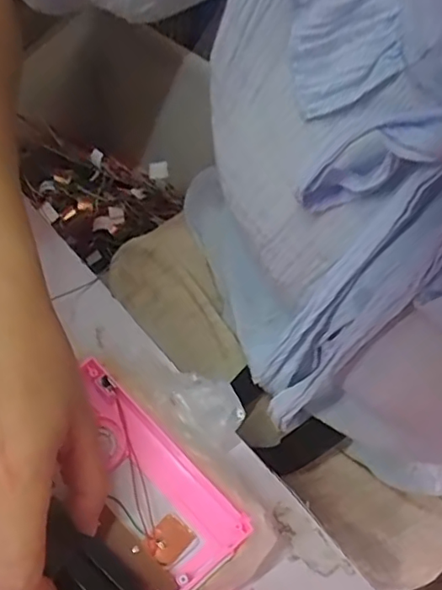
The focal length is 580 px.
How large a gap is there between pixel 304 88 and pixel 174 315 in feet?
0.693

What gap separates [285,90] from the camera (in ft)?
0.970

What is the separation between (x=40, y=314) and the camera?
0.745ft

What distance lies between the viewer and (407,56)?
25.7cm

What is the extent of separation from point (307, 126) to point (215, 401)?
0.141m

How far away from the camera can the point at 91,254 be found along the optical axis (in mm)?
817

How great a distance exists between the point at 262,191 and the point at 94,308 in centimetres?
14.0

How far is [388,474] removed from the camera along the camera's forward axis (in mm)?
379

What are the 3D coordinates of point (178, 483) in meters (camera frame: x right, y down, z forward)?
(-0.023, 0.104, 0.306)

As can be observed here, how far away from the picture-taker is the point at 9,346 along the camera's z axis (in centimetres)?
21.5

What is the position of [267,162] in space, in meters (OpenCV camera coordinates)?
(0.019, -0.058, 0.310)

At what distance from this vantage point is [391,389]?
303 millimetres

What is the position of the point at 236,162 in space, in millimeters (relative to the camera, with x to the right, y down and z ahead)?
(5, -62, 325)

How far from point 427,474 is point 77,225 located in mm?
590

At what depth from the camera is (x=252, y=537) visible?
0.939 ft

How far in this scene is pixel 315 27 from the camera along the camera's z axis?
272 mm
